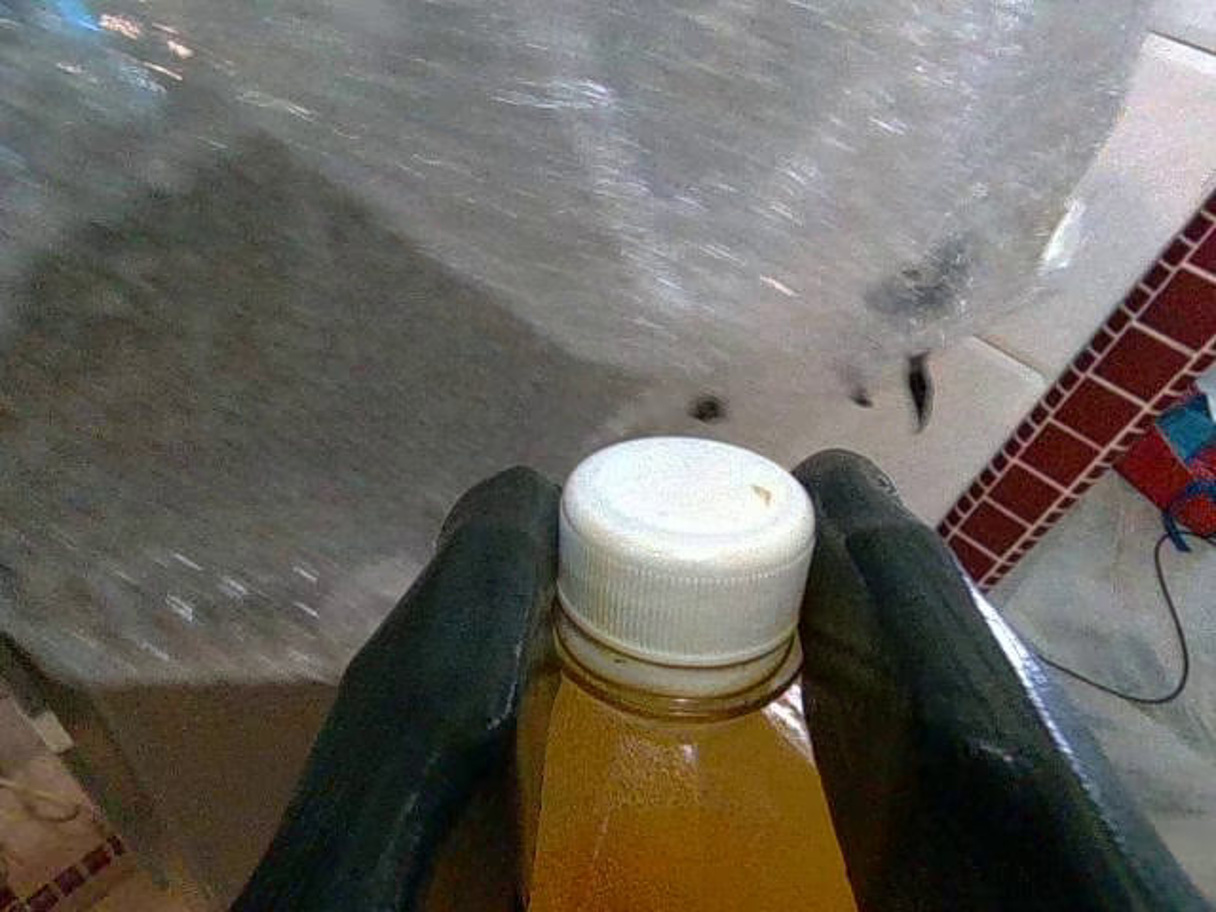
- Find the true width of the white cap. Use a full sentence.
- The width across the white cap works out to 2.5 cm.
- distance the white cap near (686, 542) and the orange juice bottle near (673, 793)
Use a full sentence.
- The vector from the white cap near (686, 542) to the orange juice bottle near (673, 793) has a length of 2.8 cm.
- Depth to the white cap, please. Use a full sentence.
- The white cap has a depth from the camera of 7.3 cm.
